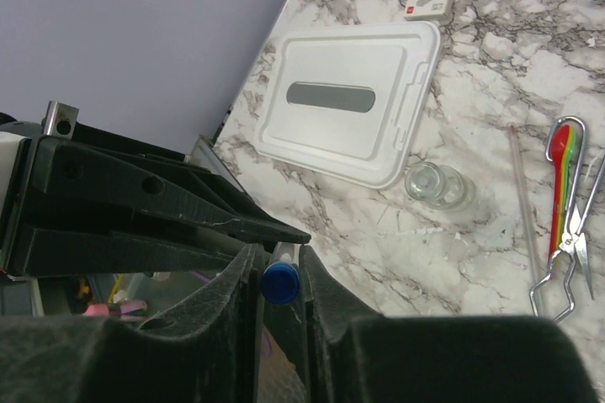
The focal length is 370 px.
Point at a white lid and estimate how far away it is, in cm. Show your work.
Location: (355, 69)
Edge pixels: (321, 172), (366, 25)
Span in pixels = sqrt((366 - 321)**2 + (172 - 25)**2) = 154 px
Real span ~ 21.4 cm
Distance from the camera = focal length * real span / span in pixels = 370 * 21.4 / 154 = 51.4 cm
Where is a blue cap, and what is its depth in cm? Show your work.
Location: (280, 277)
Edge pixels: (279, 262), (279, 304)
Span in pixels = 304 - 262 = 42 px
Real span ~ 1.4 cm
Distance from the camera = focal length * real span / span in pixels = 370 * 1.4 / 42 = 12.3 cm
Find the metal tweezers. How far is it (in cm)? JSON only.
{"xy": [573, 246], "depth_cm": 32.8}
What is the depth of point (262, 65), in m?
0.668
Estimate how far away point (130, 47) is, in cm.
59.9
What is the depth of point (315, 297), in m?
0.088
